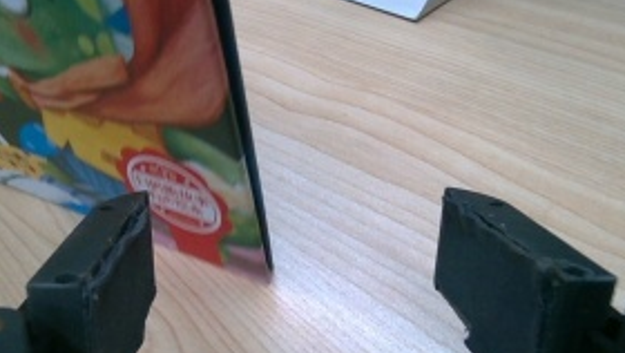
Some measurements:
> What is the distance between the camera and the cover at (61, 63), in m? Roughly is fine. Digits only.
0.12
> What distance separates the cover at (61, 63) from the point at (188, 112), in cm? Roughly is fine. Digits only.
4
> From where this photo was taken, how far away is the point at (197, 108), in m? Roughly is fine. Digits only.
0.11
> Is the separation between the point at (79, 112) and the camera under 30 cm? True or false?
true
